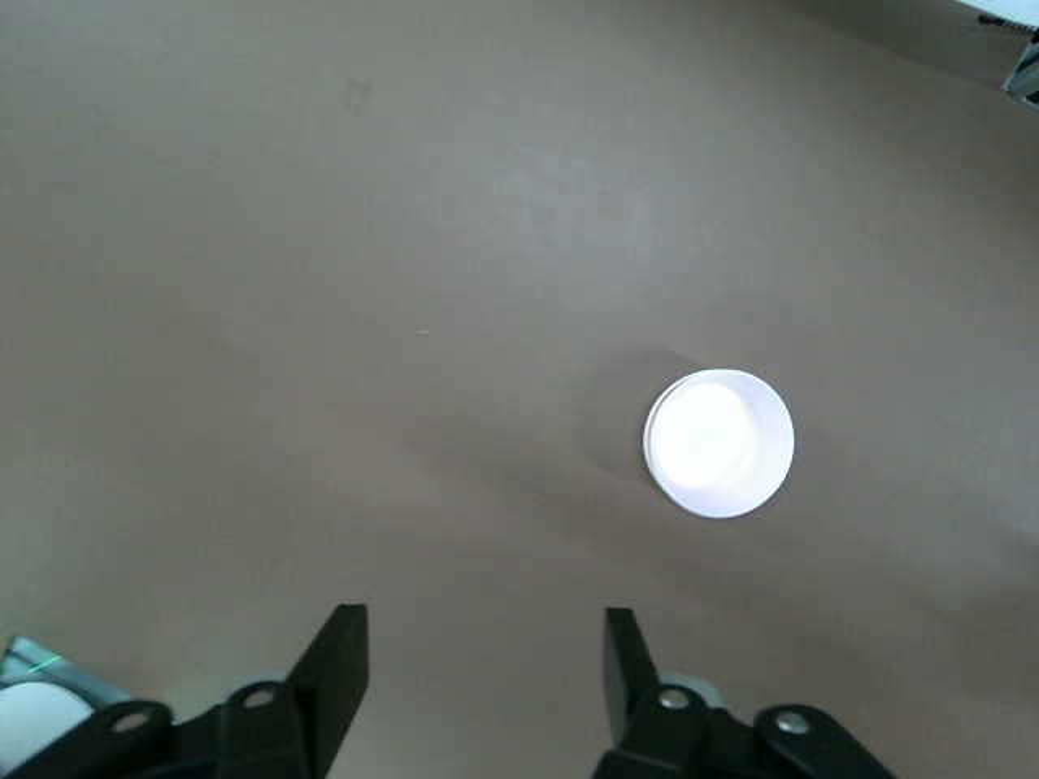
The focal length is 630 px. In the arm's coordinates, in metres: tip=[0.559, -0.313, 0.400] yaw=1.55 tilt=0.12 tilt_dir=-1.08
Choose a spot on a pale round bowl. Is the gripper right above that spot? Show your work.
Pale round bowl: pixel (718, 443)
Going straight down, the gripper lands at: (562, 397)
Offset right in the picture: about 0.137 m
Offset up in the picture: about -0.038 m
Picture right, in the arm's axes = (cos(yaw), sin(yaw)) = (cos(1.55), sin(1.55)) = (0.021, 1.000)
Picture up, in the arm's axes = (-sin(yaw), cos(yaw)) = (-1.000, 0.021)
Move = offset right * picture right + offset up * picture up = 0.137 * (0.021, 1.000) + (-0.038) * (-1.000, 0.021) = (0.041, 0.136) m
New position = tip + move = (0.559, -0.313) + (0.041, 0.136) = (0.600, -0.177) m
Distance to move = sqrt(0.041^2 + 0.136^2) = 0.142 m
Lined up (within 0.02 m)? 0.142 >= 0.02, so no
